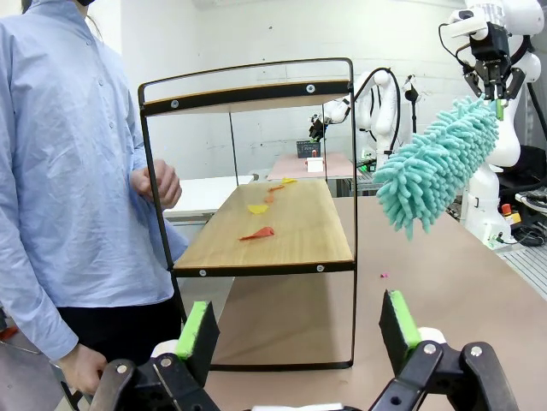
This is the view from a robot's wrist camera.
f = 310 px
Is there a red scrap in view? yes
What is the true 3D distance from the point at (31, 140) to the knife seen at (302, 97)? not in view
